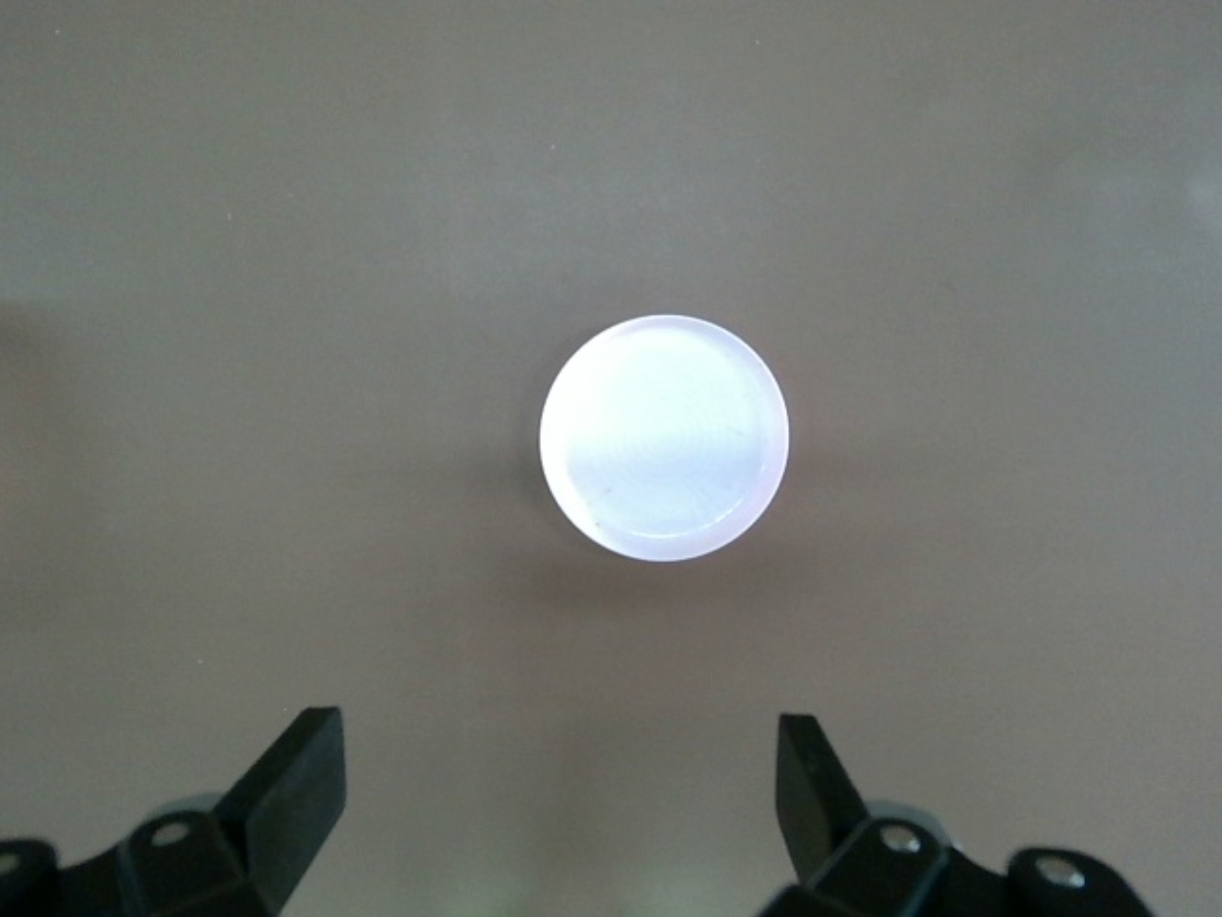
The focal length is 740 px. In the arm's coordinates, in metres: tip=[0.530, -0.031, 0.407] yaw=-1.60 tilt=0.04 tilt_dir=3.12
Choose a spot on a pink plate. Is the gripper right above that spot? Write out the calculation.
Pink plate: pixel (667, 436)
Spot straight below the gripper: (596, 455)
Gap right in the picture ~ 0.055 m
Gap up in the picture ~ 0.015 m
Picture right, in the arm's axes = (cos(yaw), sin(yaw)) = (cos(-1.60), sin(-1.60)) = (-0.029, -1.000)
Picture up, in the arm's axes = (-sin(yaw), cos(yaw)) = (1.000, -0.029)
Move = gap right * picture right + gap up * picture up = 0.055 * (-0.029, -1.000) + 0.015 * (1.000, -0.029) = (0.013, -0.055) m
New position = tip + move = (0.530, -0.031) + (0.013, -0.055) = (0.543, -0.086) m
Length of the move = sqrt(0.013**2 + (-0.055)**2) = 0.057 m
Lined up (within 0.02 m)? 0.057 >= 0.02, so no
